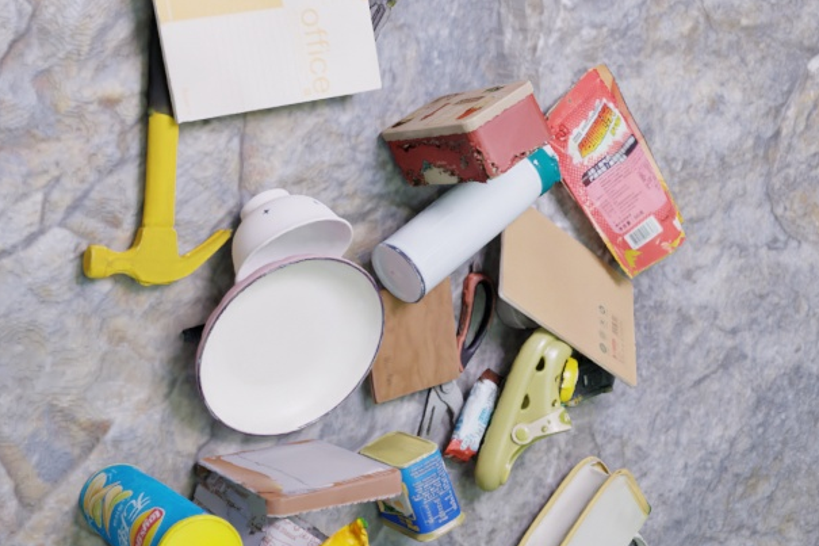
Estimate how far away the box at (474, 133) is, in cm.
117.3
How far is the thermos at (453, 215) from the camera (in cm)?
122.9
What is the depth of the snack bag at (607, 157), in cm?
133.9
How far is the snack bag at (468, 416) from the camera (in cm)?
128.5
